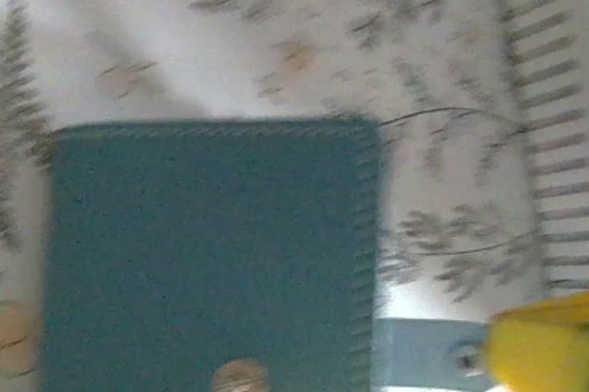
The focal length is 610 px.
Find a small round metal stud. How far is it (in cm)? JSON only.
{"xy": [239, 381], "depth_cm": 12.2}
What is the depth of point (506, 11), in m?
0.26
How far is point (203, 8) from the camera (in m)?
0.17
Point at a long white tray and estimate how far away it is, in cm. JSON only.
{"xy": [544, 103], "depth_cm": 25.1}
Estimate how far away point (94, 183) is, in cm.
13.7
